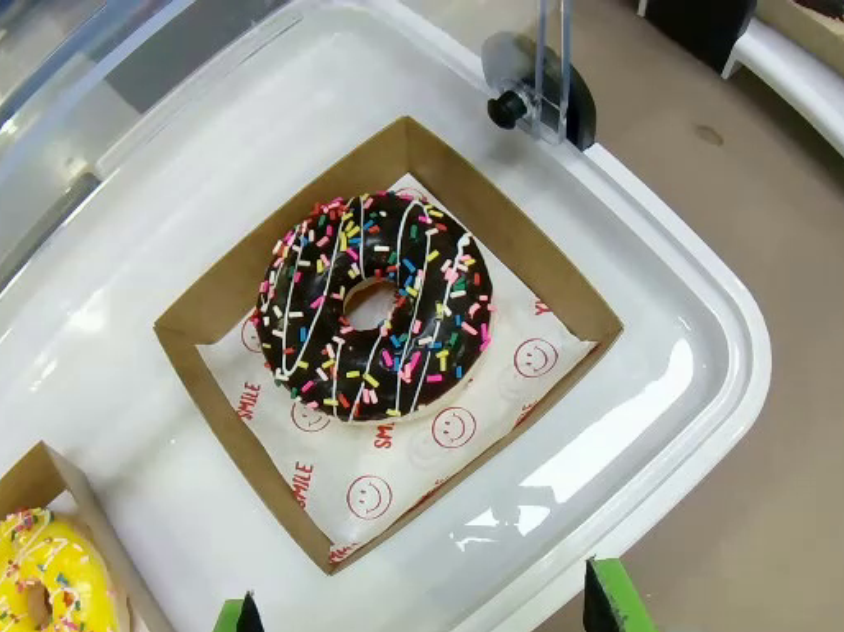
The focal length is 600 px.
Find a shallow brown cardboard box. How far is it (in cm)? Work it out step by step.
Location: (404, 146)
Edges: (231, 456), (527, 219)
Size in the image = √((527 − 231)² + (456 − 219)²) = 379 px
Actual size ≈ 14.8 cm
Distance from the camera = focal length × actual size ÷ size in the image = 600 × 14.8 ÷ 379 = 23.4 cm
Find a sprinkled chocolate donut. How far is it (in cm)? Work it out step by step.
Location: (380, 373)
Edges: (260, 338), (486, 275)
Size in the image = √((486 − 260)² + (338 − 275)²) = 235 px
Actual size ≈ 8.8 cm
Distance from the camera = focal length × actual size ÷ size in the image = 600 × 8.8 ÷ 235 = 22.5 cm
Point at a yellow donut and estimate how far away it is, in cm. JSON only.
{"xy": [55, 611], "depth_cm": 22.6}
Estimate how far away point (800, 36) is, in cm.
22.4
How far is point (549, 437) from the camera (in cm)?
23.0
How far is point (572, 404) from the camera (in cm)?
23.0
